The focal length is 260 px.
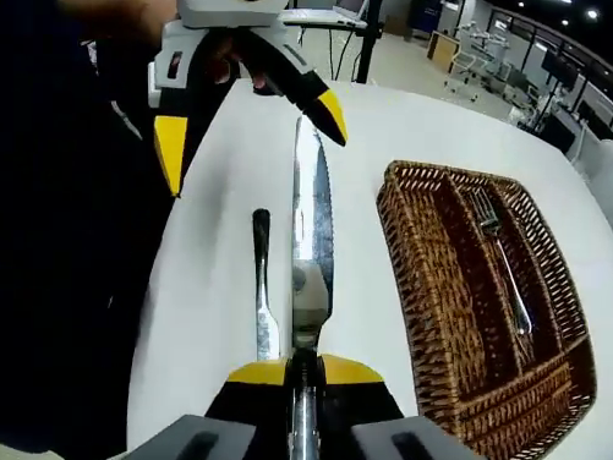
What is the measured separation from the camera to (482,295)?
21.0 centimetres

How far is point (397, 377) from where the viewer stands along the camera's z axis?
189 mm

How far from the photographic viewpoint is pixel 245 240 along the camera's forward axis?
0.850 feet

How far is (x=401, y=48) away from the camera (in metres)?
4.120

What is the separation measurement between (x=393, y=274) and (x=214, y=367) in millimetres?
190

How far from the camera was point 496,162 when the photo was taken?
41.9 centimetres

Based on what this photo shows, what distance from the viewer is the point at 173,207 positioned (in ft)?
0.913

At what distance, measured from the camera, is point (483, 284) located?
0.693 feet

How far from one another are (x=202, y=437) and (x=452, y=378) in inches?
6.61

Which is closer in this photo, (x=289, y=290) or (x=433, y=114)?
(x=289, y=290)

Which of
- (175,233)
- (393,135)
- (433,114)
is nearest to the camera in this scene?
(175,233)

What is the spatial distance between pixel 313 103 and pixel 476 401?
10.54 inches

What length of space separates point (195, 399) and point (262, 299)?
109mm

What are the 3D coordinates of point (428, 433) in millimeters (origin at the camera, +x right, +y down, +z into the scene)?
(33, 54, 47)

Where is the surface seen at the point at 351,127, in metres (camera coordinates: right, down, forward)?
(0.077, -0.174, 0.411)

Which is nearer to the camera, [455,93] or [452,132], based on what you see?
[452,132]

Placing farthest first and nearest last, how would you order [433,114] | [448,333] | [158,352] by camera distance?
[433,114] → [448,333] → [158,352]

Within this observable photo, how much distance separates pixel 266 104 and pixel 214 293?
0.371 m

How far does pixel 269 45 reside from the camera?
0.167 m

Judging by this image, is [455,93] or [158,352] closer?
[158,352]

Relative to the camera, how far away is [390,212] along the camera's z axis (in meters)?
0.262

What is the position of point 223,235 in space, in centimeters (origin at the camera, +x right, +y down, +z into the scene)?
(-8.7, 0.5, 26.1)

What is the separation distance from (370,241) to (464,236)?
0.109m
